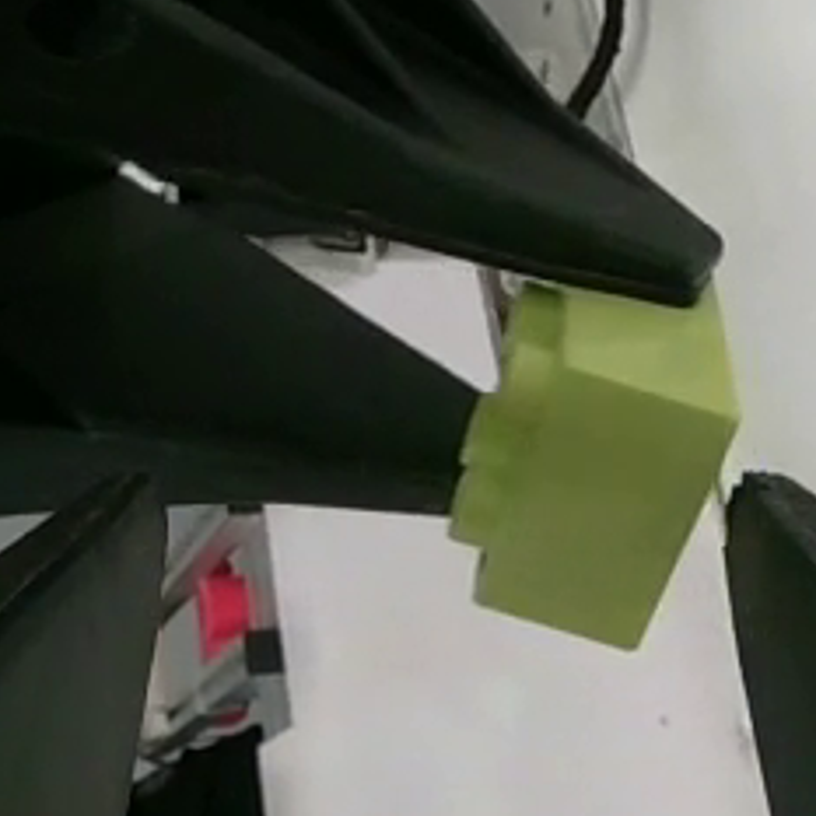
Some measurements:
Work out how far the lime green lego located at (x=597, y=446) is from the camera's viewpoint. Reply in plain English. Looking through the camera, the lime green lego located at (x=597, y=446) is about 14.4 centimetres away.
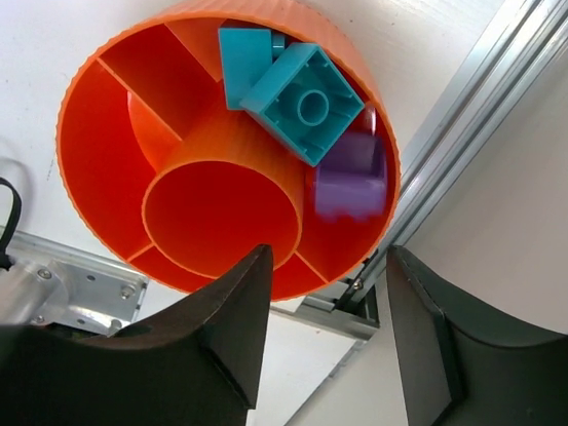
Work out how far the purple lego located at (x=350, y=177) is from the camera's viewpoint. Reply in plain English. Looking through the camera, the purple lego located at (x=350, y=177) is about 18.2 centimetres away.
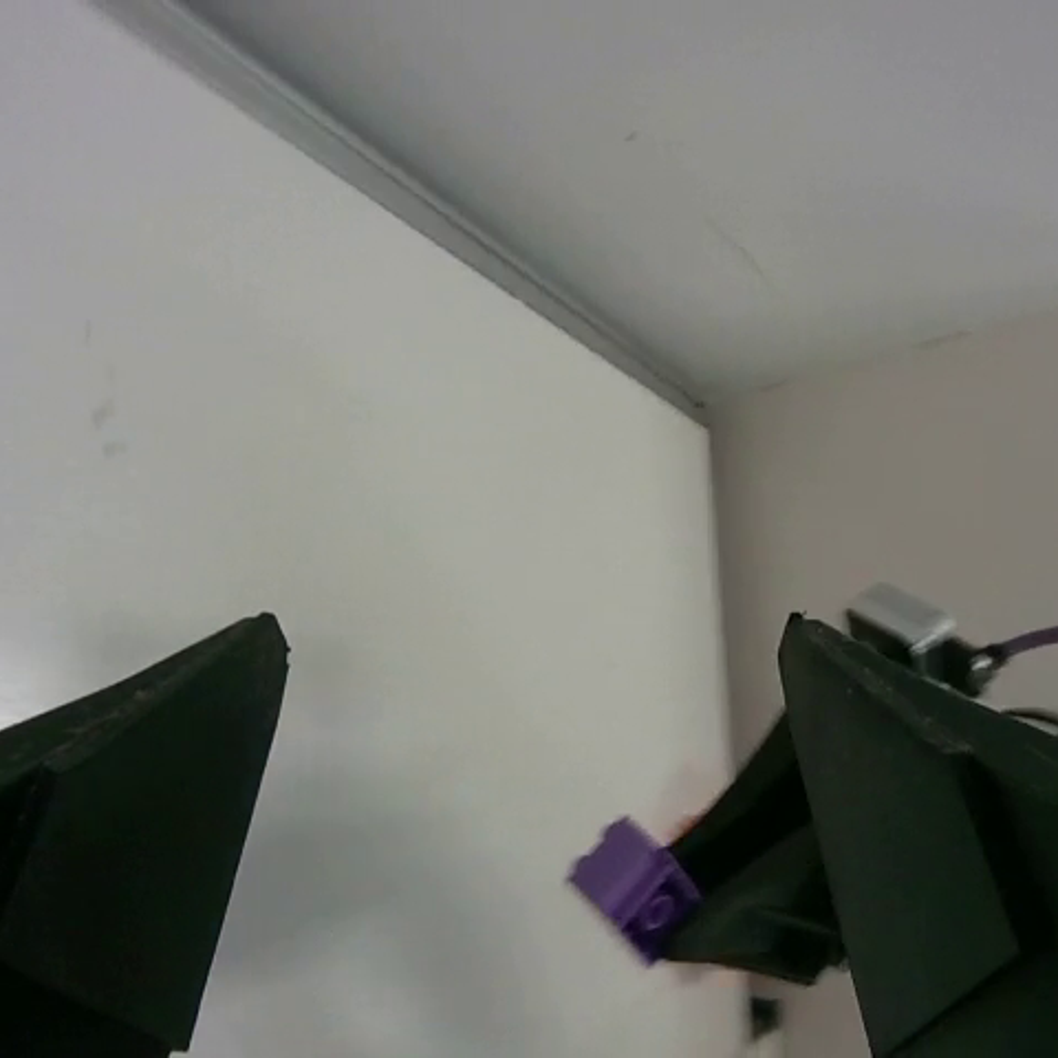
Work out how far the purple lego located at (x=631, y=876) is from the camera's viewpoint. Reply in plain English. Looking through the camera, the purple lego located at (x=631, y=876) is about 30.2 centimetres away.
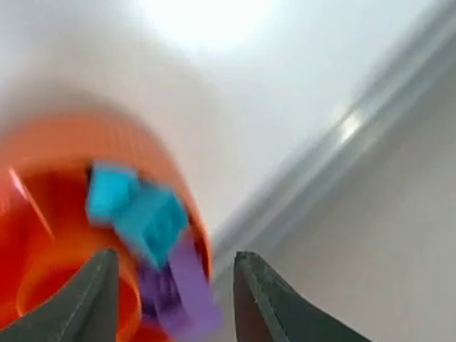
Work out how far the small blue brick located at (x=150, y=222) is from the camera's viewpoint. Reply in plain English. Looking through the camera, the small blue brick located at (x=150, y=222) is about 30.5 centimetres away.
